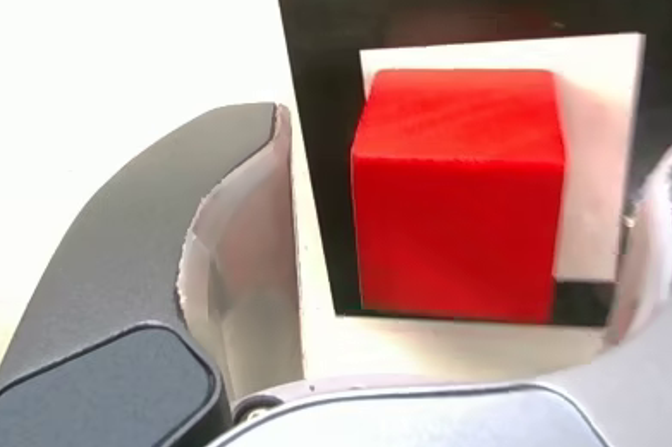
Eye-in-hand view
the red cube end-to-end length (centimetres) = 5.5
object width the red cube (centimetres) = 3.9
